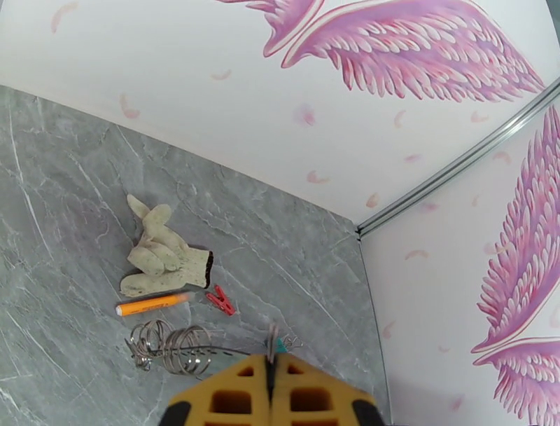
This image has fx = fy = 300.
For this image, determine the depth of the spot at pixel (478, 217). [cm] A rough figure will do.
68 cm
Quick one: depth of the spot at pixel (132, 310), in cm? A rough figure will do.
37 cm
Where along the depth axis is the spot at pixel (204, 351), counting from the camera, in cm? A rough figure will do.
42 cm
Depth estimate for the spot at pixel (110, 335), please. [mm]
338 mm
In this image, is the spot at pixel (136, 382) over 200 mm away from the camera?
Yes
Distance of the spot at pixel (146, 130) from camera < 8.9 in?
No
